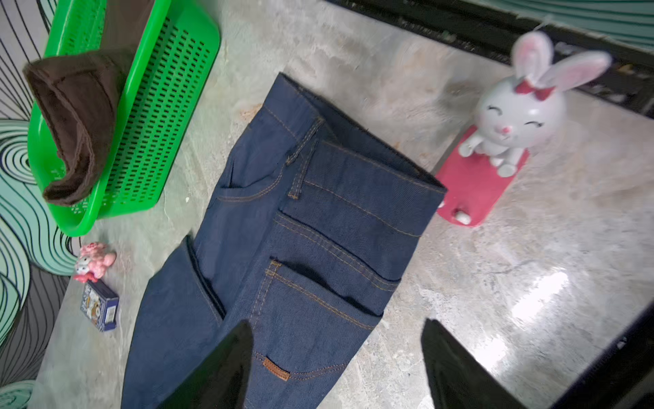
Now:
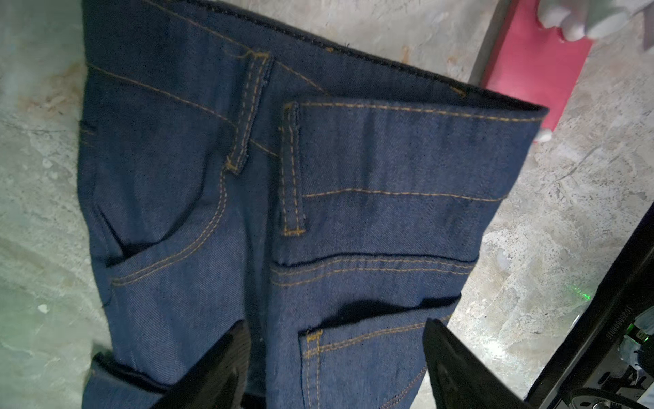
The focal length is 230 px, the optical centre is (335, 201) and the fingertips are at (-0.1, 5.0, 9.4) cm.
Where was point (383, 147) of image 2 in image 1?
[347, 173]
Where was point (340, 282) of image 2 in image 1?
[305, 245]
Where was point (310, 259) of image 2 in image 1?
[294, 217]
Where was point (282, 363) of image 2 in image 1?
[254, 269]
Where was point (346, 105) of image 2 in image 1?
[338, 147]
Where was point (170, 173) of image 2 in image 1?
[266, 158]
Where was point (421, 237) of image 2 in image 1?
[358, 242]
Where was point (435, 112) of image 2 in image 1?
[375, 164]
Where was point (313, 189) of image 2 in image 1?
[309, 179]
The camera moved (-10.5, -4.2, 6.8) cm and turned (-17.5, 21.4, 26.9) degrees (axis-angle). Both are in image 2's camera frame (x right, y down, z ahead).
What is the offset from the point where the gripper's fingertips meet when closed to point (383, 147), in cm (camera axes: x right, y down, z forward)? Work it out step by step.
Same point in image 1: (347, 173)
Lens distortion: small
Corrected for the turn = (347, 173) rotated by (17.5, -21.4, -26.9) degrees = (223, 113)
Parallax in x = 223 - 383 = -160 px
Pixels from centre = 223 - 335 = -112 px
Depth = (focal length * move right - pixels from centre * move ahead) / parallax = (230 * (-10.5) - (-112) * 6.8) / (-160) = (-2415 - (-761.6)) / (-160) = -1653.4 / (-160) = 10.3 cm
Right of the camera ≈ 2.1 cm
Down from the camera ≈ -2.3 cm
Offset = (right, down, depth) - fingertips = (2.1, -2.3, 10.3) - (-0.1, 5.0, 9.4) = (2.2, -7.3, 0.9) cm
Between the fingers? no
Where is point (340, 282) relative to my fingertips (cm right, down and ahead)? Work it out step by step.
Same point in image 1: (305, 245)
Lens distortion: small
Corrected for the turn = (305, 245) rotated by (17.5, -21.4, -26.9) degrees = (223, 208)
Parallax in x = 223 - 340 = -117 px
Pixels from centre = 223 - 335 = -112 px
Depth = (focal length * move right - pixels from centre * move ahead) / parallax = (230 * (-10.5) - (-112) * 6.8) / (-117) = (-2415 - (-761.6)) / (-117) = -1653.4 / (-117) = 14.1 cm
Right of the camera ≈ 0.3 cm
Down from the camera ≈ 4.7 cm
Offset = (right, down, depth) - fingertips = (0.3, 4.7, 14.1) - (-0.1, 5.0, 9.4) = (0.4, -0.3, 4.7) cm
Between the fingers? no
